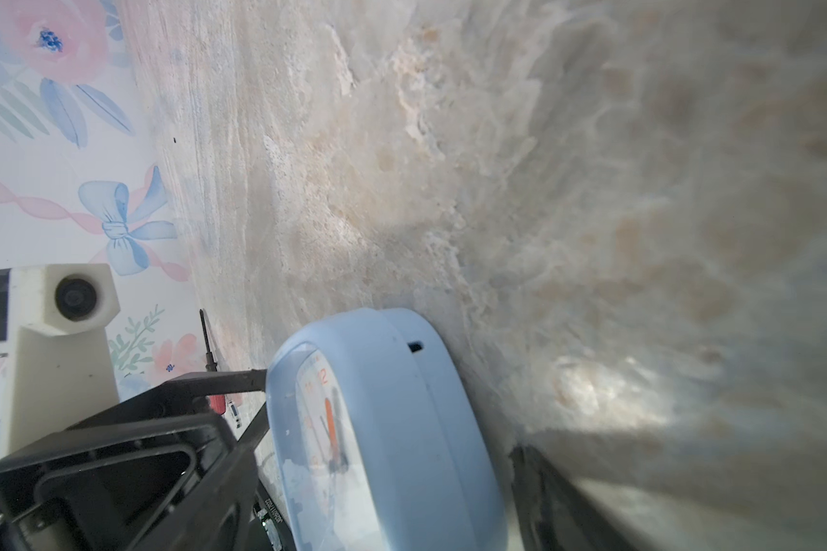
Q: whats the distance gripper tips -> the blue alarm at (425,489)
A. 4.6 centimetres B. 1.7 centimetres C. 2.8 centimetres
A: B.
